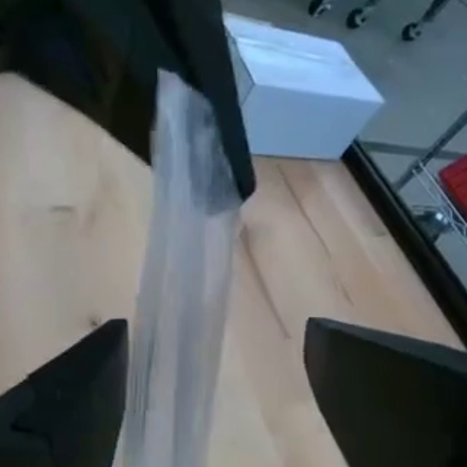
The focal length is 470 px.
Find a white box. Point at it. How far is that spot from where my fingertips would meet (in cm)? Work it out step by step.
Where the fingertips would meet: at (217, 336), depth ~ 10.9 cm
White box: at (309, 98), depth ~ 42.3 cm
Ahead = object depth - fingertip depth = 42.3 - 10.9 = 31.4 cm
Right of the fingertips ~ 11.3 cm
Down from the fingertips ~ -16.0 cm
Straight-line distance = sqrt(ahead**2 + right**2 + down**2) = sqrt(31.4**2 + 11.3**2 + (-16.0)**2) = 37.0 cm
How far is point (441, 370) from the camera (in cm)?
6.6
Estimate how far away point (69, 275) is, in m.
0.308
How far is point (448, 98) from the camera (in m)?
2.909
